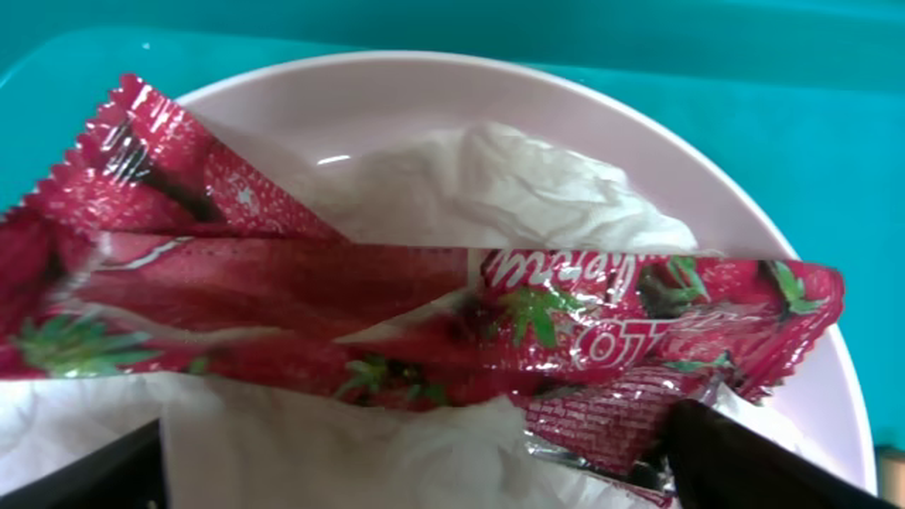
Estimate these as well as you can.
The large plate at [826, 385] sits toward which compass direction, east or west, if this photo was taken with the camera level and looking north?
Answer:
east
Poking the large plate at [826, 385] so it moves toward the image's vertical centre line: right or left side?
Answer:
right
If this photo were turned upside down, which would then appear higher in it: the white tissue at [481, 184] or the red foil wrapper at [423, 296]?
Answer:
the red foil wrapper
